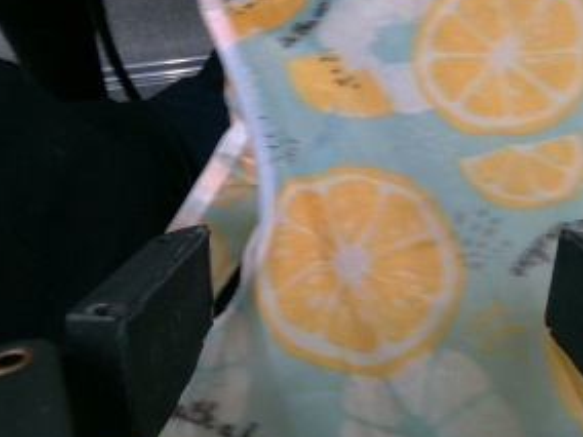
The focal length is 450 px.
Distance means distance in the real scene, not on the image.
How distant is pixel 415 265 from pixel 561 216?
2.31 inches

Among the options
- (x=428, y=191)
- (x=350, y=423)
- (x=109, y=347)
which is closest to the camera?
(x=109, y=347)

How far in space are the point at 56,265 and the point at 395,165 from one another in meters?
0.13

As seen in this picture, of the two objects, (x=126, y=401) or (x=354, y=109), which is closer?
(x=126, y=401)

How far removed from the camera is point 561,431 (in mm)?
113

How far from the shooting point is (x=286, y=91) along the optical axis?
0.18 meters

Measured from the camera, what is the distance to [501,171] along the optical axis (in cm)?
16.3

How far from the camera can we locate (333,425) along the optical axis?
0.13m

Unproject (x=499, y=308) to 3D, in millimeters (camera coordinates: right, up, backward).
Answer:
(67, -29, -138)

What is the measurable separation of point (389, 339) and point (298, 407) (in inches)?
1.38

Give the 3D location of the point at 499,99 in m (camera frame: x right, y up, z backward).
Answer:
(0.083, 0.048, -0.170)

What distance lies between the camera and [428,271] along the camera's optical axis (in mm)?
147

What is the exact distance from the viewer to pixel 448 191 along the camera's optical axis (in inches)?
6.31

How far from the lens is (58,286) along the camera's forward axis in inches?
6.84

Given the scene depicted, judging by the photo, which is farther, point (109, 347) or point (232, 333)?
point (232, 333)

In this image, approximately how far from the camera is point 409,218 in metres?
0.15

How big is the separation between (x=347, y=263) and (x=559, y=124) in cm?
10.1
